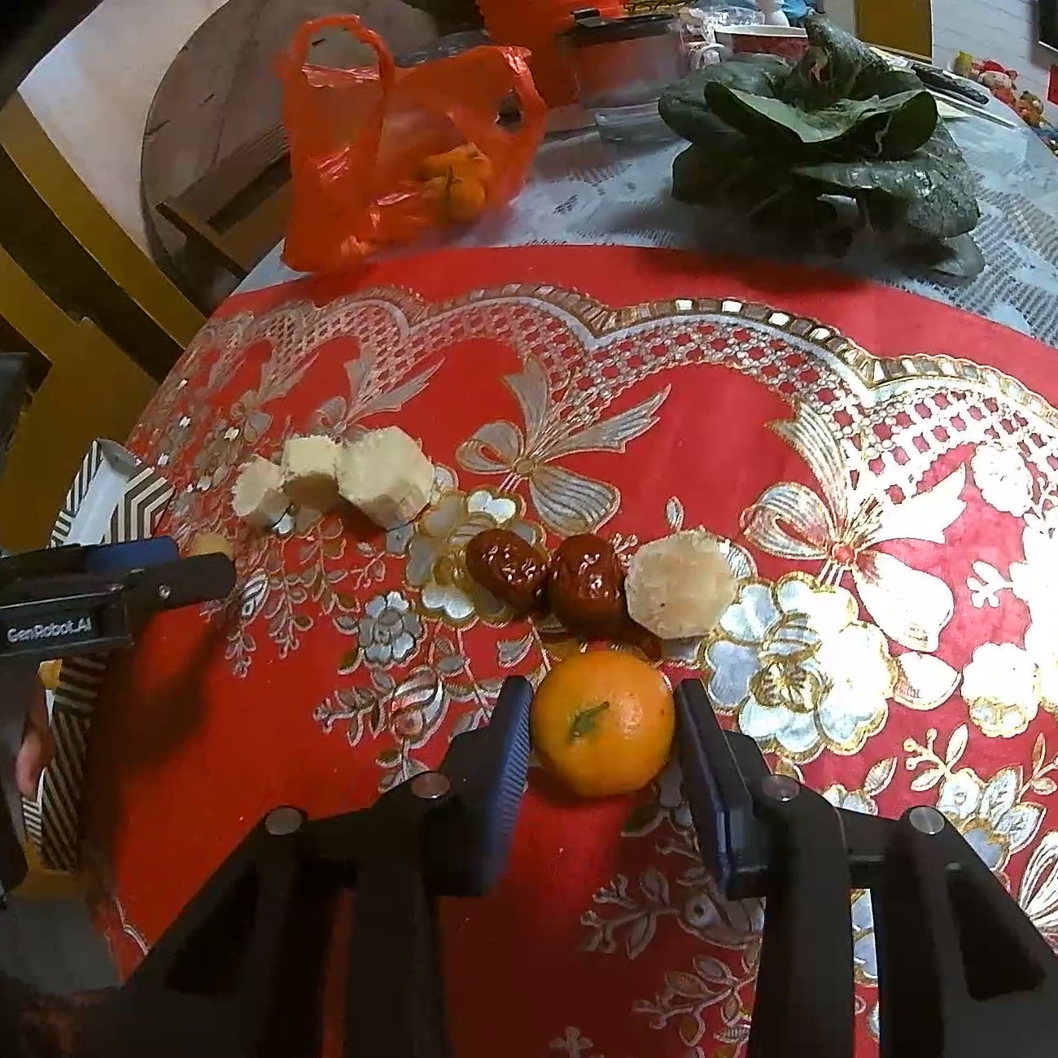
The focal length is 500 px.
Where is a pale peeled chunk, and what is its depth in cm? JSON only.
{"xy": [680, 587], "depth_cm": 12.3}
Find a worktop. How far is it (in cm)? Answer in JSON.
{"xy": [810, 391], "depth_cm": 15.4}
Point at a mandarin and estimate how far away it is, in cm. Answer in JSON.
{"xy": [605, 721], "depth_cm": 10.2}
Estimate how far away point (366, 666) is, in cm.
15.4
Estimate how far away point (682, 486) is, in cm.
15.2
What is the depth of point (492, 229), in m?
0.27
